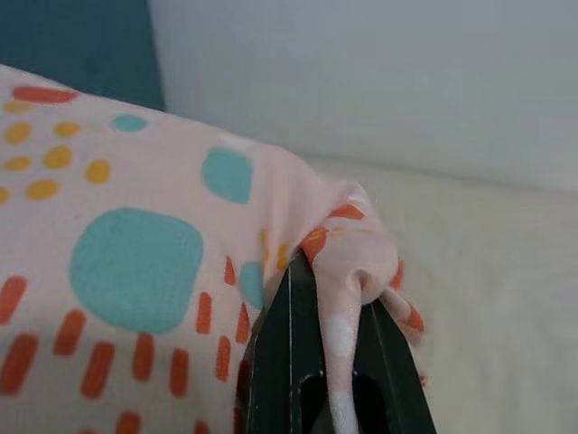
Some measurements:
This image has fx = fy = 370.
Prompt: Is the cloth at (348, 272) further back in the scene than pixel (356, 223)? Return a boolean.
Response: False

Prompt: Depth reading at pixel (297, 83)? Measure in centimeters. Roughly is fine.
Response: 83

Prompt: Compute the depth of pixel (404, 318) in camera coordinates. Measure in centimeters. Roughly is fine.
Response: 9

Prompt: How far does the camera sit from pixel (504, 391)? Measure in centimeters. Roughly is fine.
Response: 43

Prompt: i need the depth for pixel (275, 180)
Measure in centimeters. Roughly is fine.
Response: 12

Prompt: Distance from camera: which is greater, pixel (202, 343) or pixel (276, 46)?
Response: pixel (276, 46)

